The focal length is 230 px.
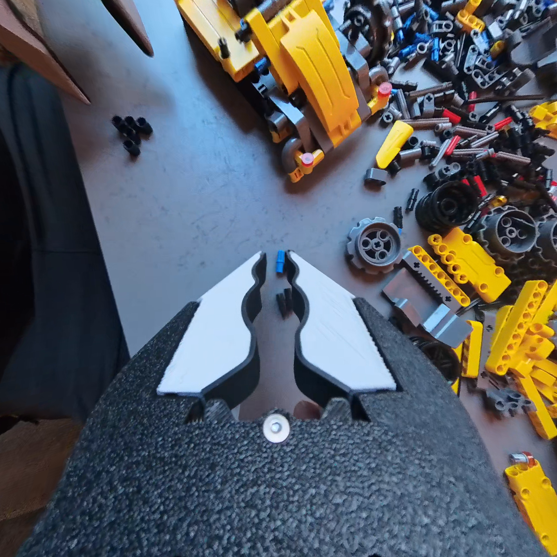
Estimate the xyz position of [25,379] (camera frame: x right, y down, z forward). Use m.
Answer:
(-0.256, 0.103, 0.237)

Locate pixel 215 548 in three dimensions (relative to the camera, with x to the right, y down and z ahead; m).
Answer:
(-0.010, 0.042, 0.037)

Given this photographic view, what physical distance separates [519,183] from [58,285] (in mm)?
418

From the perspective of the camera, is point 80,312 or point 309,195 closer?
point 309,195

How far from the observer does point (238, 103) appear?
171mm

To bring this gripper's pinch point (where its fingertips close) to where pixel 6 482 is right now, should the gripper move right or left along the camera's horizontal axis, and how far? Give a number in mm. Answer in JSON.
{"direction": "left", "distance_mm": 892}

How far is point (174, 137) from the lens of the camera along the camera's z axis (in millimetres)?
167

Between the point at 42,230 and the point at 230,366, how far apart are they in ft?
0.979

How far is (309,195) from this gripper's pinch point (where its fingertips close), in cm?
5.5

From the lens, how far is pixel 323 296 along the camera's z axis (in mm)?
99

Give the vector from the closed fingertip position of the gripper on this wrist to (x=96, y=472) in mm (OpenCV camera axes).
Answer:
(-37, 54, -105)

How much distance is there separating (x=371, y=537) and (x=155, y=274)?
6.50 inches

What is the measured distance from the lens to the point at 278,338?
16.3 cm

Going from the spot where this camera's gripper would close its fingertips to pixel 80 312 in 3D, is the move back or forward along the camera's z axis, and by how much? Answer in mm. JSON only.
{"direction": "forward", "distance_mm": 94}

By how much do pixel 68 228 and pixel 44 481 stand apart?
41.65 inches

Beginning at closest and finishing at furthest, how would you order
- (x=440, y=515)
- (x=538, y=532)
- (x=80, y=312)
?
(x=440, y=515) → (x=538, y=532) → (x=80, y=312)

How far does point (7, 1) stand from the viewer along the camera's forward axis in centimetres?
11.1

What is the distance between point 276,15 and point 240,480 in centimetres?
19.5

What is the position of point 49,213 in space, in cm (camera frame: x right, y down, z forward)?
(-24.0, -6.8, 24.5)

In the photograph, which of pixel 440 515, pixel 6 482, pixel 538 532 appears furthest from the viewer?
pixel 6 482

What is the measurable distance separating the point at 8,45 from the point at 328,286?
19.9 cm

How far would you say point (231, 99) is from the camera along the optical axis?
17.1cm

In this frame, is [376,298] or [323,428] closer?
[323,428]

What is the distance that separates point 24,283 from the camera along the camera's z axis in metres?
0.239

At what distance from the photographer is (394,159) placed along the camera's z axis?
0.556 ft

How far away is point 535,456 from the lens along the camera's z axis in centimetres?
16.7
